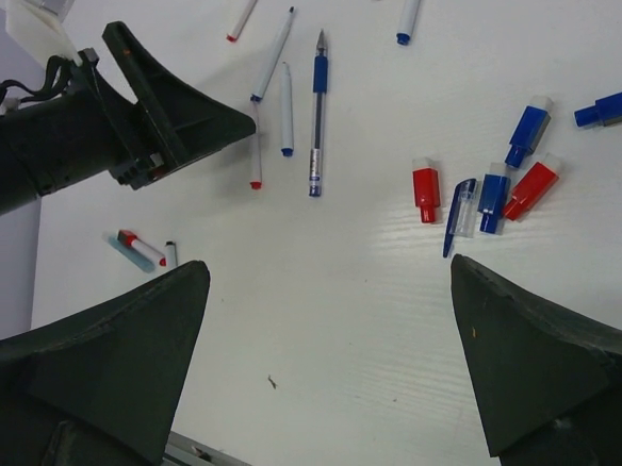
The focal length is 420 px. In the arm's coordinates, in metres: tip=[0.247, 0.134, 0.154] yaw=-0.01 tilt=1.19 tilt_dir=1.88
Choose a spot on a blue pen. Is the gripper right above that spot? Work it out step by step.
Blue pen: at (321, 78)
Spot straight below the gripper: (471, 280)
Gap right in the picture ~ -0.104 m
Gap up in the picture ~ 0.162 m
Picture right, in the arm's axes = (cos(yaw), sin(yaw)) = (cos(-0.01), sin(-0.01)) = (1.000, -0.010)
Picture up, in the arm's axes = (-sin(yaw), cos(yaw)) = (0.010, 1.000)
Move = gap right * picture right + gap up * picture up = -0.104 * (1.000, -0.010) + 0.162 * (0.010, 1.000) = (-0.102, 0.163) m
Goal = tip + move = (0.247, 0.134) + (-0.102, 0.163) = (0.145, 0.297) m
Distance to move = sqrt((-0.102)**2 + 0.163**2) = 0.192 m
Lined up (within 0.02 m)? 0.192 >= 0.02, so no
